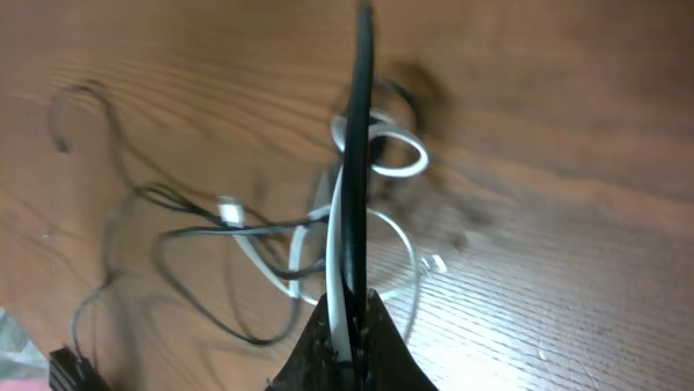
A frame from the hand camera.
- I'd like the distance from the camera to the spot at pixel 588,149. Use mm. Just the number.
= 193
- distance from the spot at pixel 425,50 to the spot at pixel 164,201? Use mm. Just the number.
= 319
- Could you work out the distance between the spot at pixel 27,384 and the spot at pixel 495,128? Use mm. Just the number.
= 1211
